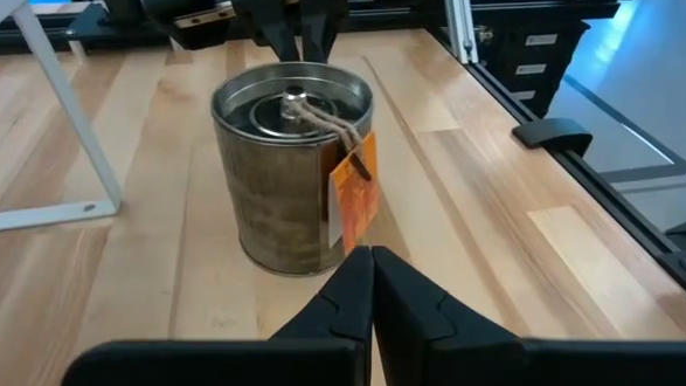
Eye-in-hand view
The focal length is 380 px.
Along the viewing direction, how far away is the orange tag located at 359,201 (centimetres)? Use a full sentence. The orange tag located at 359,201 appears at a camera distance of 17.8 cm.
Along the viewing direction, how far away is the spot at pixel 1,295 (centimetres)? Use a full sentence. The spot at pixel 1,295 appears at a camera distance of 20.8 cm.
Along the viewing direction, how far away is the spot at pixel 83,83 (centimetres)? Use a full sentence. The spot at pixel 83,83 appears at a camera distance of 40.1 cm.
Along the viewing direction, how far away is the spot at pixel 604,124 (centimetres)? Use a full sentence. The spot at pixel 604,124 appears at a camera distance of 196.2 cm.
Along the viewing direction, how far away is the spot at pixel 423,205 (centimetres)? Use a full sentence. The spot at pixel 423,205 appears at a camera distance of 26.6 cm.
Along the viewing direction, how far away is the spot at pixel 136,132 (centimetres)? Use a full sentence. The spot at pixel 136,132 appears at a camera distance of 33.4 cm.
